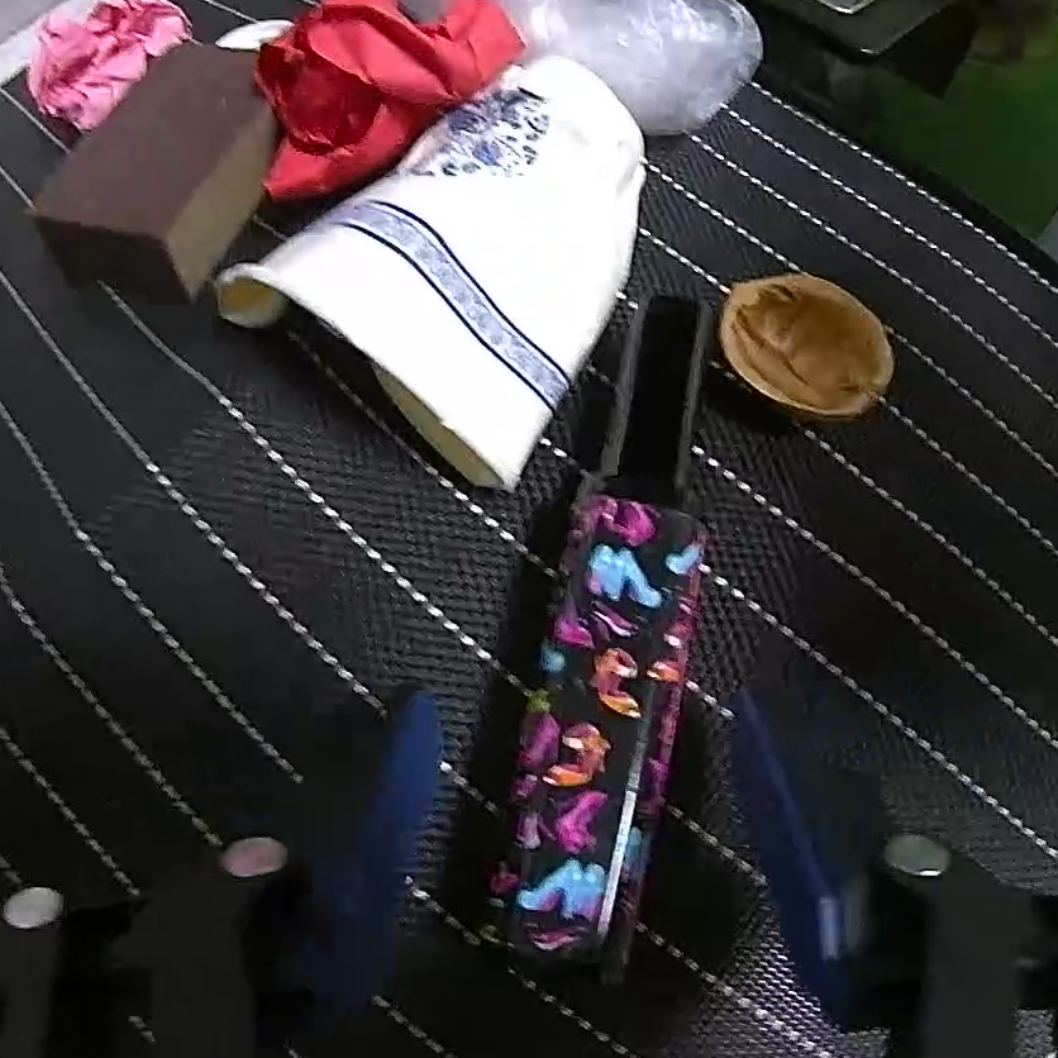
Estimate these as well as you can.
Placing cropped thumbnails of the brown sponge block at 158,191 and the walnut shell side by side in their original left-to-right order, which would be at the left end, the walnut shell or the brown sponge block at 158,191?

The brown sponge block

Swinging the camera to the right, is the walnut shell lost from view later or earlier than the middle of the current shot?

Later

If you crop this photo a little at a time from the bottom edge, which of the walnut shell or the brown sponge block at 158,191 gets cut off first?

The walnut shell

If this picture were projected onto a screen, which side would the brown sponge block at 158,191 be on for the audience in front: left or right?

Left

